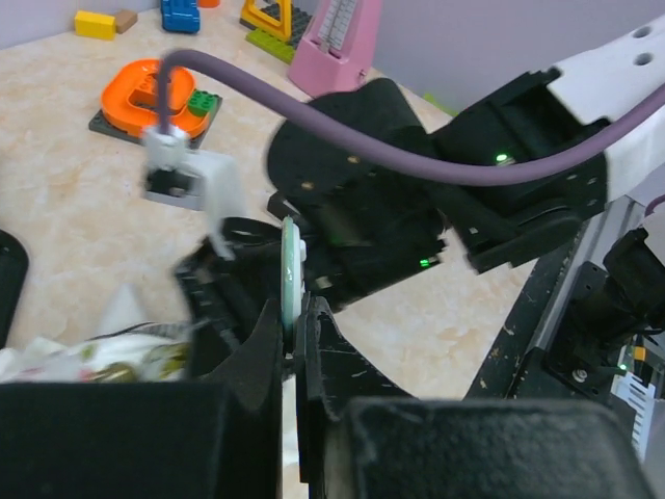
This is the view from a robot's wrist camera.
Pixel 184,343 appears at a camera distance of 305 mm.
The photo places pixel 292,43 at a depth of 737 mm.
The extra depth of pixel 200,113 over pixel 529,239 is 330 mm.
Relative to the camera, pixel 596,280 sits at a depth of 582 mm.
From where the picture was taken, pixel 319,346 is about 105 mm away.
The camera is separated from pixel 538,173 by 191 mm.
